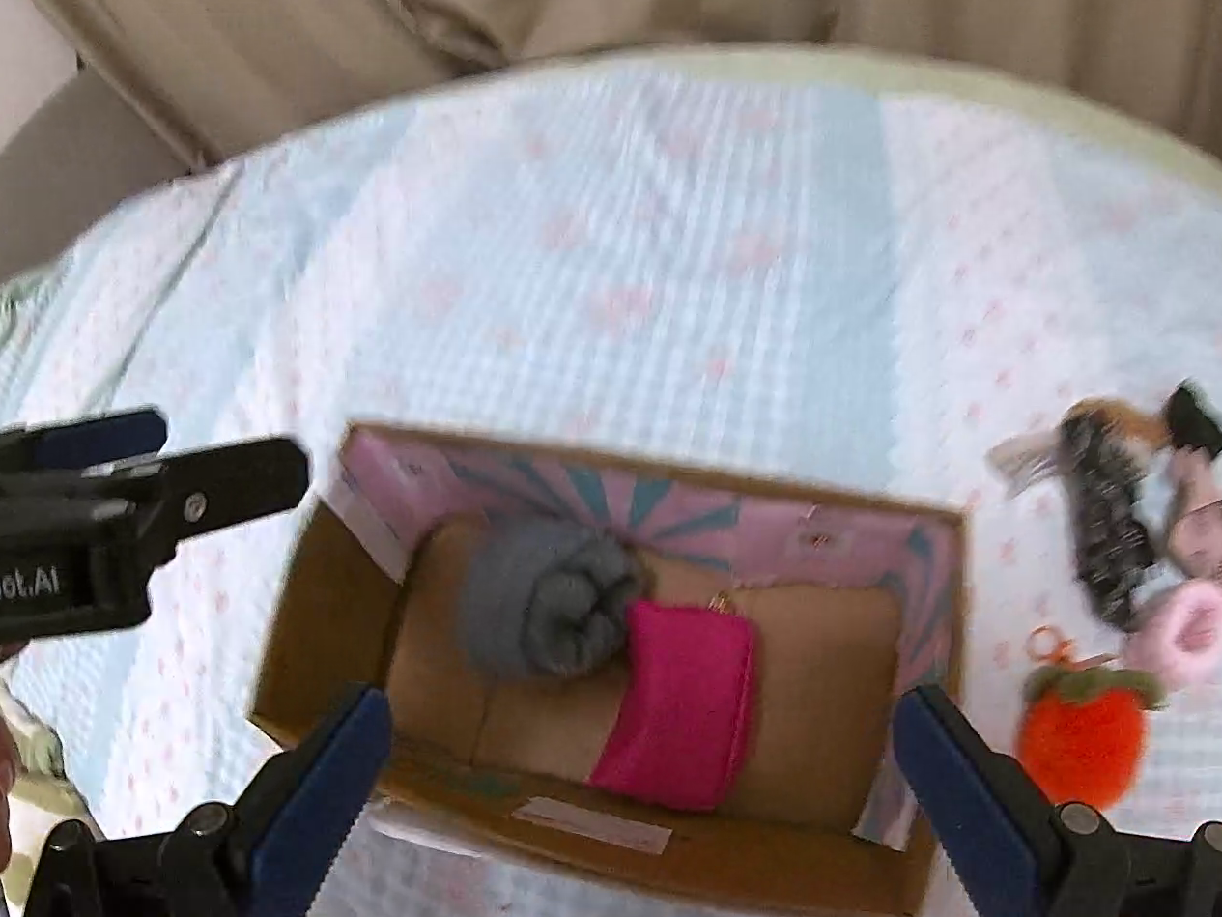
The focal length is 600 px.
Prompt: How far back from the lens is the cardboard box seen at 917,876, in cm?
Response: Estimated at 17.5 cm.

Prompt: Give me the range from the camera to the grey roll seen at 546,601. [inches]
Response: Somewhere near 10.8 in.

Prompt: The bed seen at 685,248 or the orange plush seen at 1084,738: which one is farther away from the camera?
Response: The bed is further away.

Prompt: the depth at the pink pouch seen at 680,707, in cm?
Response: 26.6 cm, roughly.

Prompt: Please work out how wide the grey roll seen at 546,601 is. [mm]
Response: About 86 mm, judging by the image.

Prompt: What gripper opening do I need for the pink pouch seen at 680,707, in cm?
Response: It's about 6.3 cm across.

